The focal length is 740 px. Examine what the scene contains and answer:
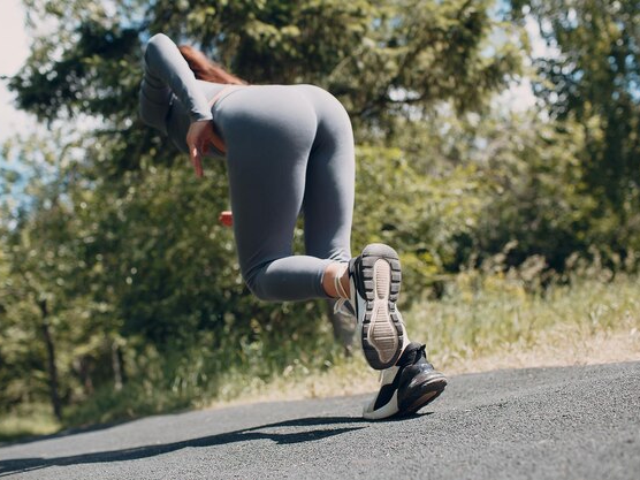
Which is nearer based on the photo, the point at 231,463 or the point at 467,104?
the point at 231,463

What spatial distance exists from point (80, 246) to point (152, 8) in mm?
3627

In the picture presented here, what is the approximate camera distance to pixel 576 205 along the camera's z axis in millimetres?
16208

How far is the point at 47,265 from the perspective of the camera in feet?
37.0

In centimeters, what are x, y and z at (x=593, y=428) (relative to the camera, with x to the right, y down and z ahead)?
(69, 47, 186)

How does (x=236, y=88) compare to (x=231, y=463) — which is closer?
(x=231, y=463)

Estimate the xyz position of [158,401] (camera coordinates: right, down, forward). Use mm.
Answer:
(-1557, 1551, 7080)

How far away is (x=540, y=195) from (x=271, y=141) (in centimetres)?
1451

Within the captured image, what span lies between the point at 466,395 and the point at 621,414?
1287 millimetres

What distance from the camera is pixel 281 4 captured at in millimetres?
6413

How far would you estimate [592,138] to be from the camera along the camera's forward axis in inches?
625

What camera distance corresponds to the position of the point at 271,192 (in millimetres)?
2644

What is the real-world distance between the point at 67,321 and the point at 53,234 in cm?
640

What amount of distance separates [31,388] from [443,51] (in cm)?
2199

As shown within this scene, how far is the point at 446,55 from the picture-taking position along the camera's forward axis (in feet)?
23.9

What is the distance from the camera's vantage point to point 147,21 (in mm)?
7195

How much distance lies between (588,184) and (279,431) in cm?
1392

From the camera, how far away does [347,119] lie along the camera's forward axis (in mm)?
2920

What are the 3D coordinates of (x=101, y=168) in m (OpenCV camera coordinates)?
(-2.39, -0.78, 8.04)

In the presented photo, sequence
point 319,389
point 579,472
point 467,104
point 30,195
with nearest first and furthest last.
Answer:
point 579,472 < point 319,389 < point 467,104 < point 30,195

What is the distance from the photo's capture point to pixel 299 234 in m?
6.81

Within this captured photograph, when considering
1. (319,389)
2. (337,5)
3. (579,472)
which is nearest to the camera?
(579,472)

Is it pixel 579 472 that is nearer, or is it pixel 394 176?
pixel 579 472
